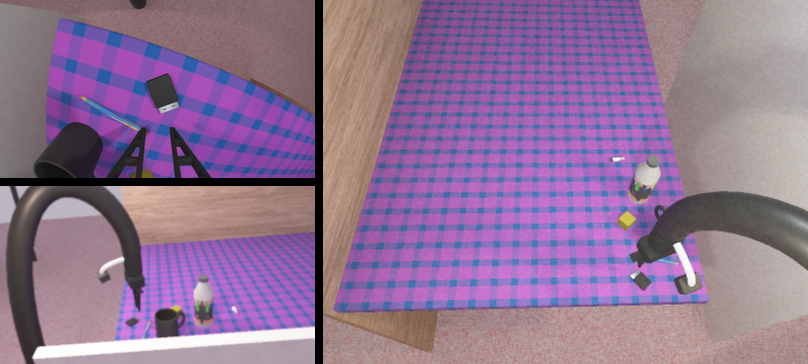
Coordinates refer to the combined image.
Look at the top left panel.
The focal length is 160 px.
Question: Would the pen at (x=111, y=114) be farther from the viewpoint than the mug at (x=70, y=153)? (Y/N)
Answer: Y.

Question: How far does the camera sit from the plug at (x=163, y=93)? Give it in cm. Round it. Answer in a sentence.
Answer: The plug at (x=163, y=93) appears at a camera distance of 19 cm.

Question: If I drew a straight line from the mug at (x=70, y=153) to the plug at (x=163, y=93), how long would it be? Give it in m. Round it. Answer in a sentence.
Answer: Going straight from the mug at (x=70, y=153) to the plug at (x=163, y=93) covers 0.13 m.

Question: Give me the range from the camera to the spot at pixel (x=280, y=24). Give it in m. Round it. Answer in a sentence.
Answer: The spot at pixel (x=280, y=24) has a depth from the camera of 0.92 m.

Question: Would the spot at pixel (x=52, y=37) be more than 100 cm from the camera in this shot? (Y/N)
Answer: N.

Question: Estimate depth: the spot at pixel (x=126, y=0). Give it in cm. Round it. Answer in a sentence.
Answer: The spot at pixel (x=126, y=0) appears at a camera distance of 87 cm.

